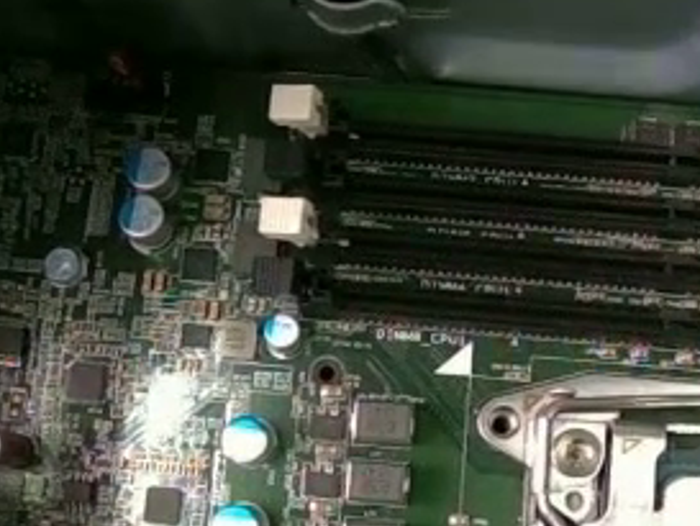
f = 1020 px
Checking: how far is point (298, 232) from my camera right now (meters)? 0.169 meters
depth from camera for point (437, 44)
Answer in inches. 7.5 inches
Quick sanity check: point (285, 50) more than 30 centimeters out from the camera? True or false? False
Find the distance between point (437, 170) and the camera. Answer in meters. 0.189 meters
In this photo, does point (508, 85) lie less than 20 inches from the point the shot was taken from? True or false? True
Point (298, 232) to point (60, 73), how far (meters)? 0.063 meters
